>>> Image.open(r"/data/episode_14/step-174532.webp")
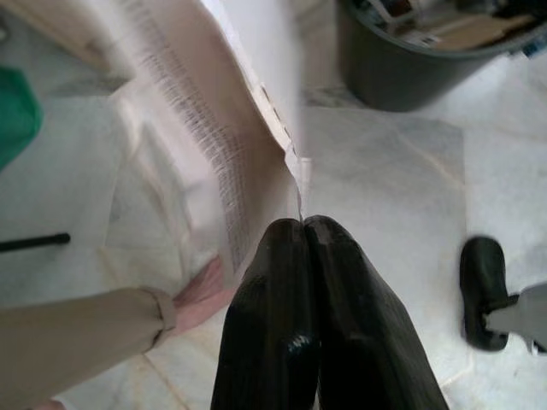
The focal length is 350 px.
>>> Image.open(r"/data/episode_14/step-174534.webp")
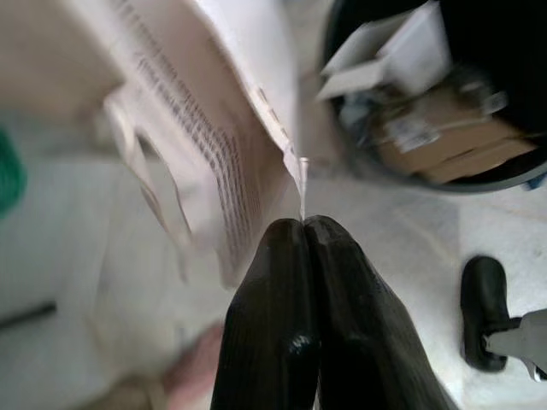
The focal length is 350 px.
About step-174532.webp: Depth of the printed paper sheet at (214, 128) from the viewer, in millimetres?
about 114 millimeters
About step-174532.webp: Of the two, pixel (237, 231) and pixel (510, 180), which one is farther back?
pixel (510, 180)
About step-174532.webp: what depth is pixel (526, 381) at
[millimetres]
about 573 millimeters
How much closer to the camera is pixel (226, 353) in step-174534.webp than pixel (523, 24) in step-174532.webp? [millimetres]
352 millimeters
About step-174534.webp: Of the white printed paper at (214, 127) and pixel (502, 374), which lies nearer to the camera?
the white printed paper at (214, 127)
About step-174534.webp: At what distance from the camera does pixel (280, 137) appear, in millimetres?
about 103 millimeters
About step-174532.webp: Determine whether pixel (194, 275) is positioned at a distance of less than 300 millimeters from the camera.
no
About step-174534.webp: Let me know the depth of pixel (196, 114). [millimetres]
about 113 millimeters
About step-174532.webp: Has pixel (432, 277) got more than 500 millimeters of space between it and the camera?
yes
